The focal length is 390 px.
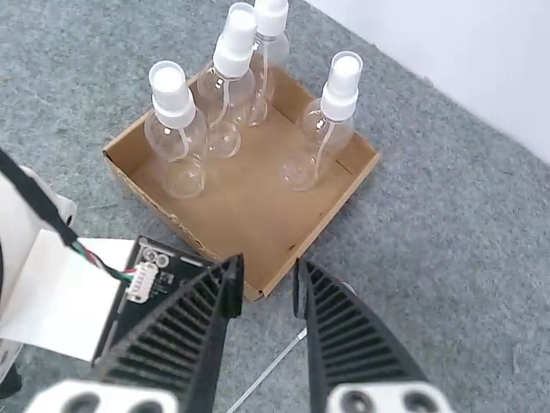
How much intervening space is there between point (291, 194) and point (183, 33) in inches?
8.66

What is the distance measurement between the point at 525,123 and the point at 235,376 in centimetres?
41.6

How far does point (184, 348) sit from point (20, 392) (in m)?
0.247

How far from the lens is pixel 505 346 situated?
15.15 inches

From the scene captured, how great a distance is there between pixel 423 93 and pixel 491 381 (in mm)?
323

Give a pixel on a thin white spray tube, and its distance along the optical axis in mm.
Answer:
(271, 366), 312 mm

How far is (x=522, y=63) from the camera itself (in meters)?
0.396

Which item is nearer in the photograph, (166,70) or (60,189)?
(166,70)

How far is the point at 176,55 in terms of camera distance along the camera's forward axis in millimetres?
414

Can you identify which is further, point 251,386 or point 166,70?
point 251,386

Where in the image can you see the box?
(137,185)

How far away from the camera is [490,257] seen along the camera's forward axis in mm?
416

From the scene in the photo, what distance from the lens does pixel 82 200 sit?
323 mm

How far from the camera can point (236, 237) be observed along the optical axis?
1.110 feet

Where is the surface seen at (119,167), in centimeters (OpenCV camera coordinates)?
(-13.2, -3.2, 31.2)

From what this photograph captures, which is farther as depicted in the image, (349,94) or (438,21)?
(438,21)

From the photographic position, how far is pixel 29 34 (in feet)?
1.256

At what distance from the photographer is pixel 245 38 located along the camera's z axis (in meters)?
0.253

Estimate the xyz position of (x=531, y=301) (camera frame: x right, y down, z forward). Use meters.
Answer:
(0.262, 0.099, 0.410)
